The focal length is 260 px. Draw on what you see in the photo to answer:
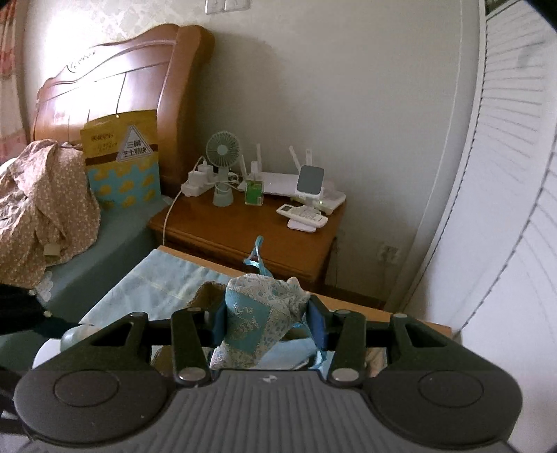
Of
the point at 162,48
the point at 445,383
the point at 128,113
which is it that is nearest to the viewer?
the point at 445,383

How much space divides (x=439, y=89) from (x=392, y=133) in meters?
0.218

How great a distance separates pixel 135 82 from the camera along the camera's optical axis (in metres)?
0.756

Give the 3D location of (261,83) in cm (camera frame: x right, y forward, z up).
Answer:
(-3.1, 74.5, 51.3)

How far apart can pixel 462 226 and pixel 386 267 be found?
0.411m

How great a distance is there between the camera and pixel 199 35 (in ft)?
2.041

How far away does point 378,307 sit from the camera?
1012mm

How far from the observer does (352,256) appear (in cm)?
95.6

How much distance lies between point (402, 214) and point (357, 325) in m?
0.827

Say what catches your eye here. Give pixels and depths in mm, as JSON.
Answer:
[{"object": "blue patterned fabric pouch", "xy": [258, 321], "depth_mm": 117}, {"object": "light blue cloth", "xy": [167, 286], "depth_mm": 404}, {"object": "wooden nightstand", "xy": [251, 230], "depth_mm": 653}, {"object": "fan", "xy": [223, 153], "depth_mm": 689}]

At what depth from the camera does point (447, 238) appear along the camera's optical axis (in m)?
0.629

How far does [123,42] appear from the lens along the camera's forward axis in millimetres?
734

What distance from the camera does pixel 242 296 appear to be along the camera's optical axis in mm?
120

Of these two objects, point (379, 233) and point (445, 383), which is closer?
point (445, 383)

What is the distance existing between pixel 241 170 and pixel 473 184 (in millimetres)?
704

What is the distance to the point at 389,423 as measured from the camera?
0.124 feet

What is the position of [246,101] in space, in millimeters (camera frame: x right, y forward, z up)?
(-81, 795, 468)

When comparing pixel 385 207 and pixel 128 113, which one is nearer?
pixel 128 113
